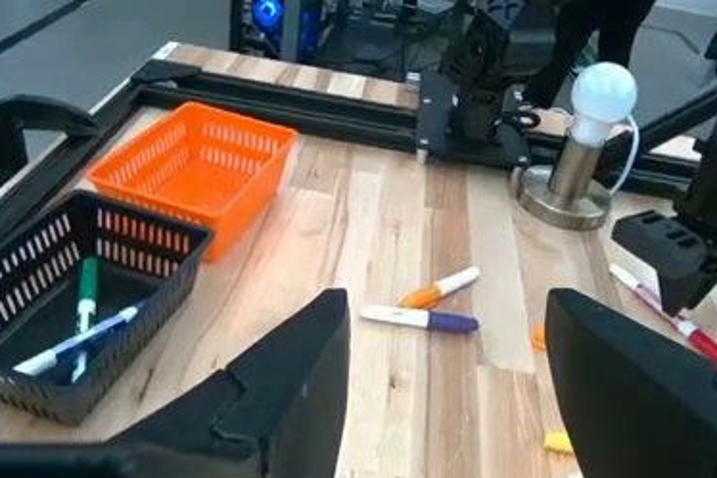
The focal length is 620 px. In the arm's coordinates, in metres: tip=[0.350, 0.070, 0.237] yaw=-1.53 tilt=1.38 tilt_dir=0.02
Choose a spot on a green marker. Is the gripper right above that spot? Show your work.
Green marker: at (89, 281)
Where the gripper would land: below the image
Error right in the image ≈ -0.208 m
Error up in the image ≈ 0.262 m
Image right, in the arm's axes = (cos(yaw), sin(yaw)) = (cos(-1.53), sin(-1.53)) = (0.041, -0.999)
Image up, in the arm's axes = (-sin(yaw), cos(yaw)) = (0.999, 0.041)
Move = error right · image right + error up · image up = -0.208 · (0.041, -0.999) + 0.262 · (0.999, 0.041) = (0.253, 0.219) m
Goal = tip + move = (0.350, 0.070) + (0.253, 0.219) = (0.603, 0.289) m
Length of the move = √(0.253² + 0.219²) = 0.335 m
Lined up (within 0.02 m)? 0.335 ≥ 0.02, so no
